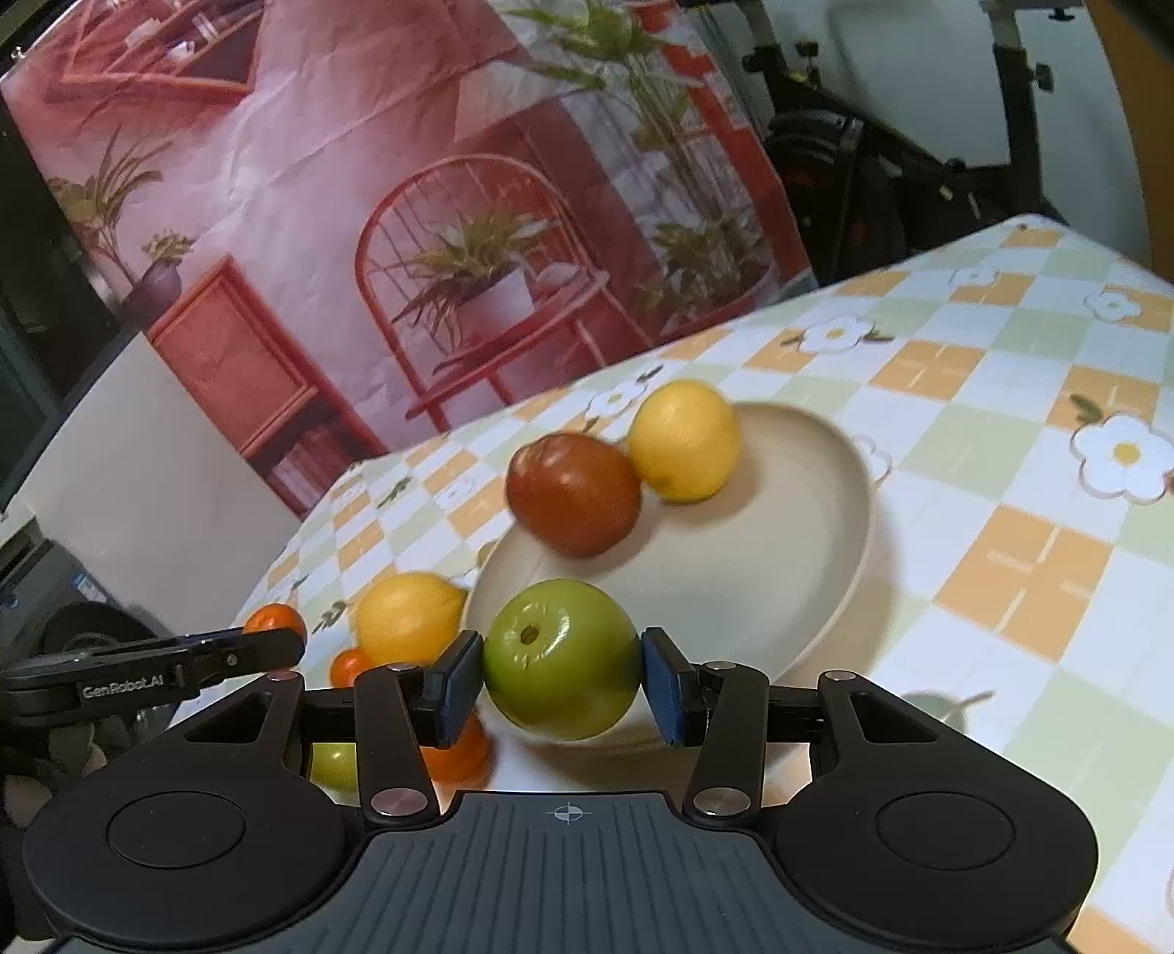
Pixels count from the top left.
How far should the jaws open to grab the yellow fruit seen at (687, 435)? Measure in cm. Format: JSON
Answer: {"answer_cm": 5.4}
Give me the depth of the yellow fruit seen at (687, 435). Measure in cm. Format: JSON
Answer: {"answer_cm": 23.7}
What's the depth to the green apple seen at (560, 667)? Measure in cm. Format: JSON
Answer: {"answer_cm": 12.1}
